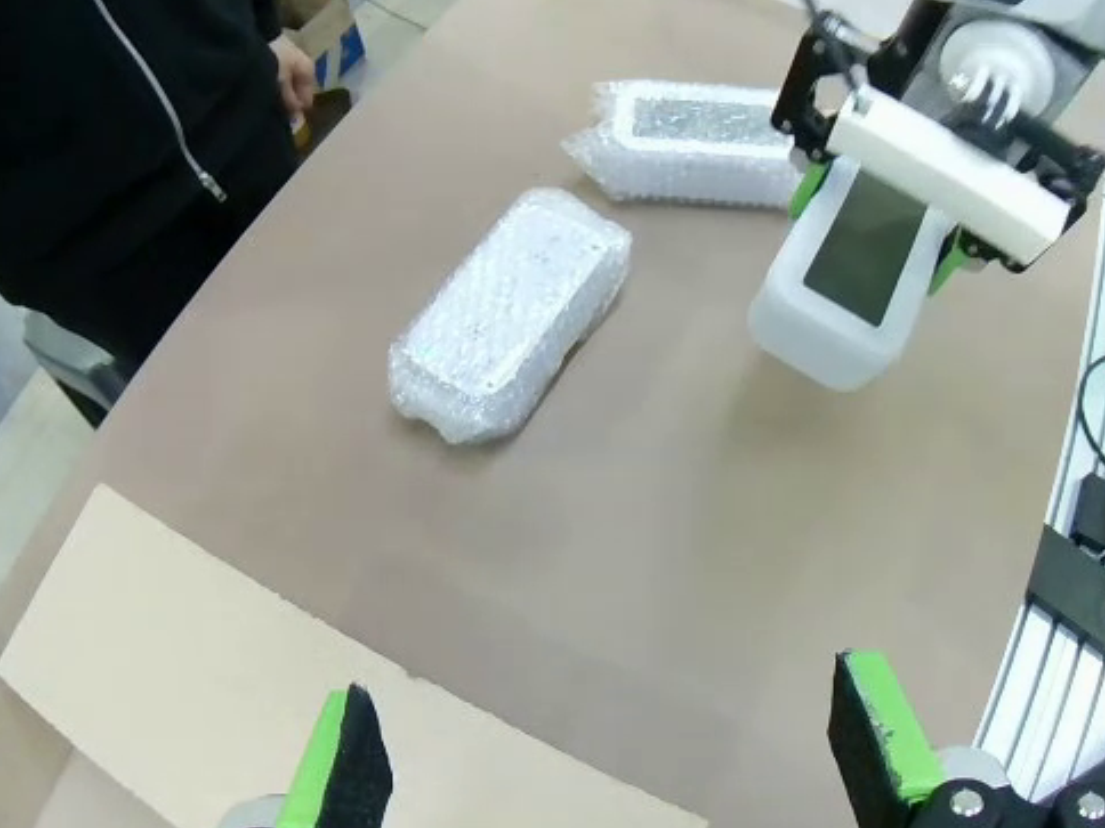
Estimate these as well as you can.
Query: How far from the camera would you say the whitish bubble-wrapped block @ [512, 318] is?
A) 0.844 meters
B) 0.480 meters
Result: B
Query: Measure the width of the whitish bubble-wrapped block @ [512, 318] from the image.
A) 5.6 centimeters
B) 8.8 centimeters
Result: B
